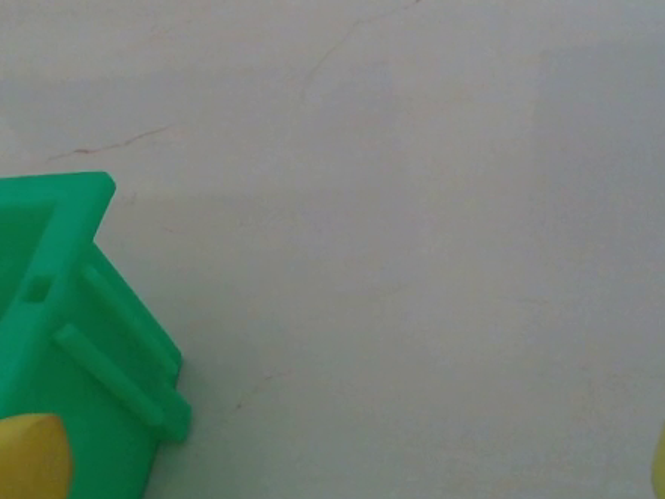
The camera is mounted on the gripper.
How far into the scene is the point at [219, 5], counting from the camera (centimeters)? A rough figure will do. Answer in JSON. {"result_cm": 35}
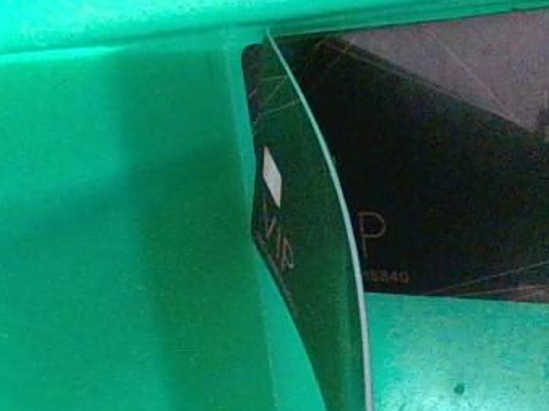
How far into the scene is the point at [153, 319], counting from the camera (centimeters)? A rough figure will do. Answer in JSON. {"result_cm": 12}
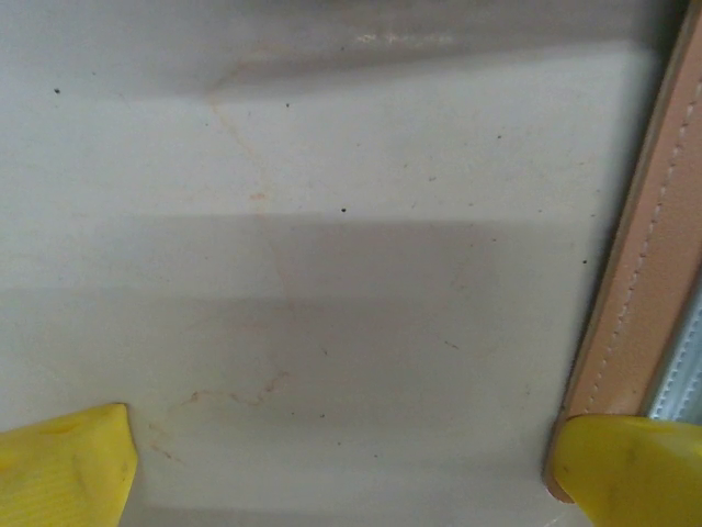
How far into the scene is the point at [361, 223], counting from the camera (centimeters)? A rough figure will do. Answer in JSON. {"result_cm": 7}
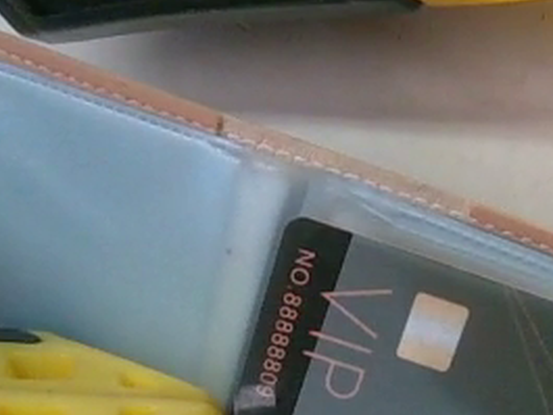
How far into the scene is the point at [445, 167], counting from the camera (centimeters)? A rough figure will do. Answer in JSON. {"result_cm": 16}
